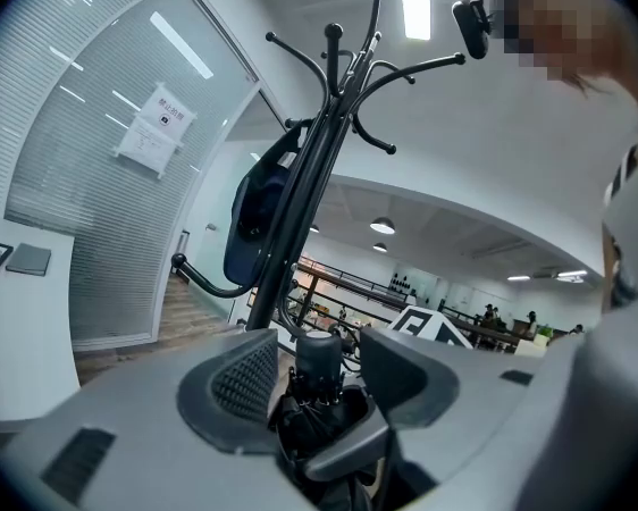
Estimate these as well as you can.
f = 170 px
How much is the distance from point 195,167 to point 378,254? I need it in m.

4.32 m

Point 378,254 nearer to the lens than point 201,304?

nope

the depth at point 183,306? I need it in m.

1.70 m

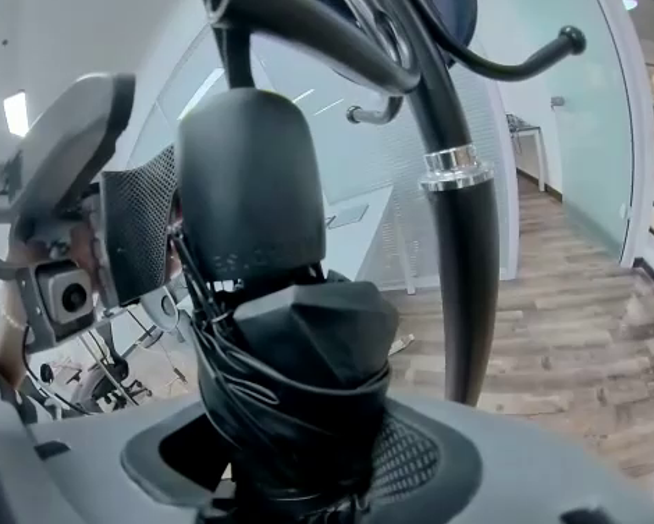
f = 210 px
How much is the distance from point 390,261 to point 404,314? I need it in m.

0.39 m

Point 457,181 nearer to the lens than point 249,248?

nope

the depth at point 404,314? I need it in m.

1.39 m

